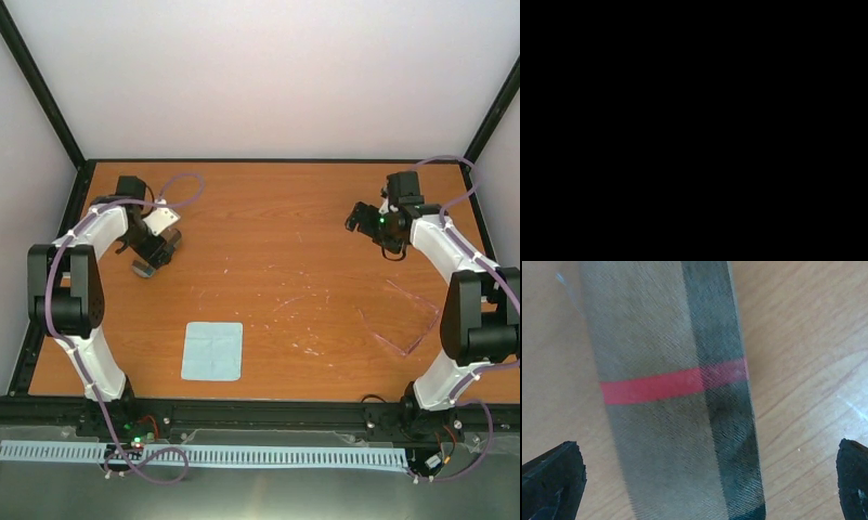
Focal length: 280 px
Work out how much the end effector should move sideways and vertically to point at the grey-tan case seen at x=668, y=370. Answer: 1.8 centimetres left / 1.4 centimetres up
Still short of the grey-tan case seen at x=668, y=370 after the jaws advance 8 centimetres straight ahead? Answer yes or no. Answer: no
